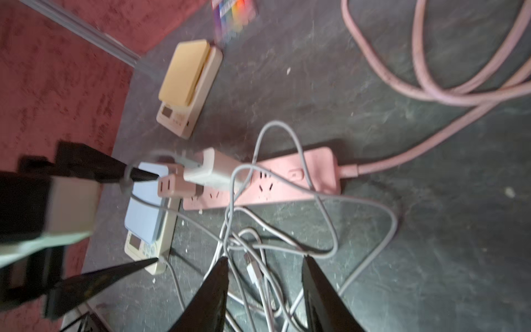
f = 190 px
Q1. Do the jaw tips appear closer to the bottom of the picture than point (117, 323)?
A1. No.

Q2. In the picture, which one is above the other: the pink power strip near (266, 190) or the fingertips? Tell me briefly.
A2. The pink power strip near (266, 190) appears above the fingertips in the picture.

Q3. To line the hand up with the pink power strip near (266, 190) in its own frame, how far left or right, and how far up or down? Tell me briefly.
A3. Move 0.3 centimetres right and 3.1 centimetres down.

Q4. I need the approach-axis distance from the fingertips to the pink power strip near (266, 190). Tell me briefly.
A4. Approx. 11.1 centimetres.

